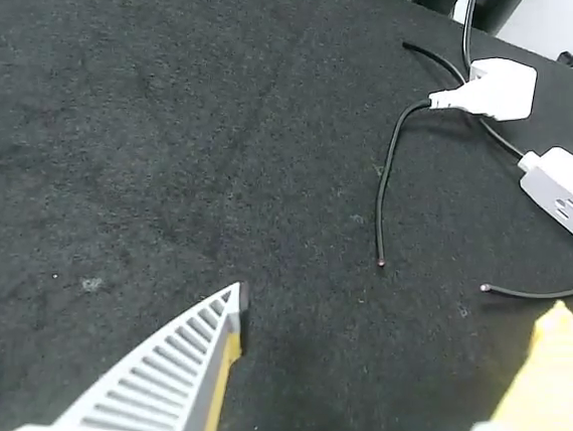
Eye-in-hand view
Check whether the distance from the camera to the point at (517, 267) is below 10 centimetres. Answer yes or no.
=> No.
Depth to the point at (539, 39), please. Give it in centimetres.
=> About 141.6 centimetres.
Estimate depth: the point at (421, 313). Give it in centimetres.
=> 21.0 centimetres or so.
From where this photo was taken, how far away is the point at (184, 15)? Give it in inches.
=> I'd say 11.0 inches.
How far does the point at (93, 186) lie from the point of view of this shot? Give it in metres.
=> Looks like 0.200 metres.
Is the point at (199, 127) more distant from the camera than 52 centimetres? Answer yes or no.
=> No.
